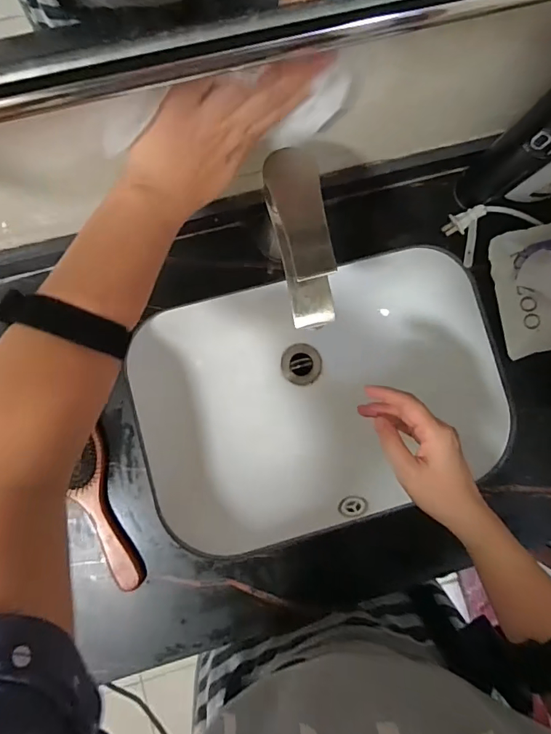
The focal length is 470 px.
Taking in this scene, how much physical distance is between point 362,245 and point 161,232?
310 millimetres

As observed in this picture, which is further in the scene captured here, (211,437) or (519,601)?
(211,437)

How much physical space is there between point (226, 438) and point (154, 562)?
0.185 m

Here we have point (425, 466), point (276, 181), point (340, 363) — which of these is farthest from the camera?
point (340, 363)

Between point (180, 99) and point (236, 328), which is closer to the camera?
point (180, 99)

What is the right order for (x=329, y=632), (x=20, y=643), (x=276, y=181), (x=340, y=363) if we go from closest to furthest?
(x=20, y=643) < (x=276, y=181) < (x=329, y=632) < (x=340, y=363)

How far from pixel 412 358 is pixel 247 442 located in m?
0.262

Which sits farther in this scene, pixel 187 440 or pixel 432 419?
pixel 187 440

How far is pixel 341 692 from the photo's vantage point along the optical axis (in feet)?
1.157

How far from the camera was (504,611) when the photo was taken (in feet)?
1.356

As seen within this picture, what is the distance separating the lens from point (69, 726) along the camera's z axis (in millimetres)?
218

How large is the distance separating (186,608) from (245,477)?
0.585 ft

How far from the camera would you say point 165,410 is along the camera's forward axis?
62.5 centimetres

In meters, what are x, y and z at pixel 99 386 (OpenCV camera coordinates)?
(-0.110, 0.011, 0.297)

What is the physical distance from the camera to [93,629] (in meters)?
0.533

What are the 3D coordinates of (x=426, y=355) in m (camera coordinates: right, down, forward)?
(0.209, -0.017, 0.645)

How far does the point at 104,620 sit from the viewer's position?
1.757ft

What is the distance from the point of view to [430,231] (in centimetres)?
57.1

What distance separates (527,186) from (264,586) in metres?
0.550

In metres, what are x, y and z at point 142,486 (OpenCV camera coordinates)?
(-0.148, 0.132, 0.541)

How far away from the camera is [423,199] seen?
0.573 metres

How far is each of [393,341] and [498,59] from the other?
359 mm

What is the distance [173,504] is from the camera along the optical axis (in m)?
0.612
